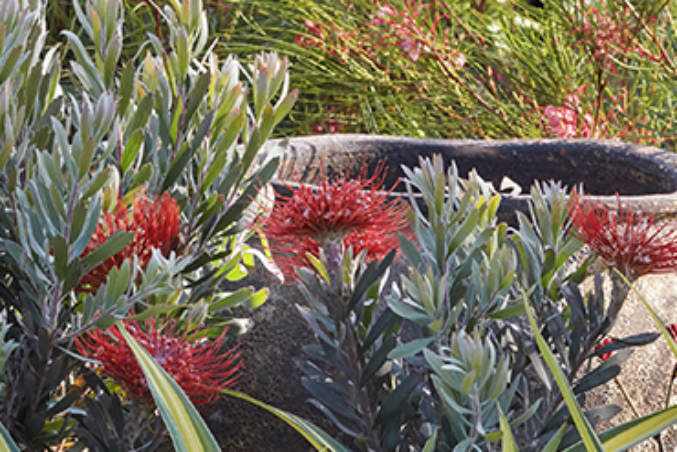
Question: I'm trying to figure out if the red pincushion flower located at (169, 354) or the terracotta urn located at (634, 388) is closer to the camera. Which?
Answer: The red pincushion flower.

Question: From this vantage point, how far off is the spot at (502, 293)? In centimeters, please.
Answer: 170.3 cm.

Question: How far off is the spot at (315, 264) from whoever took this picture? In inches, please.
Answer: 67.4 in.

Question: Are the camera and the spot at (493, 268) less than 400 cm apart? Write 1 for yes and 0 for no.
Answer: 1

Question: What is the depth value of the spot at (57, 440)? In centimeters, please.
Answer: 174.1 cm.

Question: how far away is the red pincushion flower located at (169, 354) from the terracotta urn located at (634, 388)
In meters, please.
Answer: 0.556 m.

